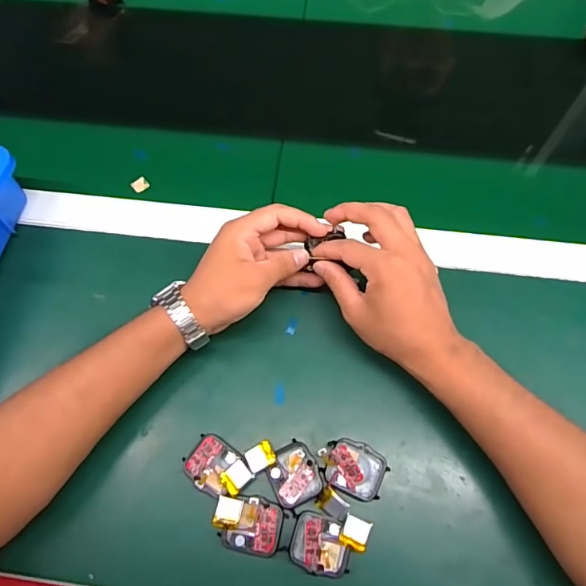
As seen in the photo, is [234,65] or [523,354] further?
[234,65]

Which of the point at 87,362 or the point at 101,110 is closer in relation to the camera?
the point at 87,362

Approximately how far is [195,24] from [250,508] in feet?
3.373

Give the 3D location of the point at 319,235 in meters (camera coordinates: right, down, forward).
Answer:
(0.022, -0.047, 0.375)

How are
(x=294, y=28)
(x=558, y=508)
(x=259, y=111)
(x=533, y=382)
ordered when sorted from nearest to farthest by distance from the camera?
1. (x=558, y=508)
2. (x=533, y=382)
3. (x=294, y=28)
4. (x=259, y=111)

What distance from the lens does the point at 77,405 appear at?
1.073 ft

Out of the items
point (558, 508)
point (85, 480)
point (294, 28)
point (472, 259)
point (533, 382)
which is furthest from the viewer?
point (294, 28)

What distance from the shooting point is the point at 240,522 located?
13.61 inches

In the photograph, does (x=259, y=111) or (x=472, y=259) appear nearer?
(x=472, y=259)

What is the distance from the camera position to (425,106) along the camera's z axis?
0.993 meters

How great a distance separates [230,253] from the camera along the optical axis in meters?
0.363

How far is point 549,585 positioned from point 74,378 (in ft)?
1.223

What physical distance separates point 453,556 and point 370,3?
763 mm

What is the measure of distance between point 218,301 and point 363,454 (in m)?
0.169

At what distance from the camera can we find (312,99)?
1.118 metres

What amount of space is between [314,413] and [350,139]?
2.835 ft

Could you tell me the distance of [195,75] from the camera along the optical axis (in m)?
1.093

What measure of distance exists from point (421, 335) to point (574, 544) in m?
0.163

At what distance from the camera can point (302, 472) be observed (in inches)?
14.08

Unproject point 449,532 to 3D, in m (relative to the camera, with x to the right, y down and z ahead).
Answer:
(0.119, 0.183, 0.347)

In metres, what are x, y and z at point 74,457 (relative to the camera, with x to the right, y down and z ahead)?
(-0.165, 0.124, 0.345)

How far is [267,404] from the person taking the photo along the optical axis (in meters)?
0.387

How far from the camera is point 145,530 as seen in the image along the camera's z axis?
34.8 centimetres
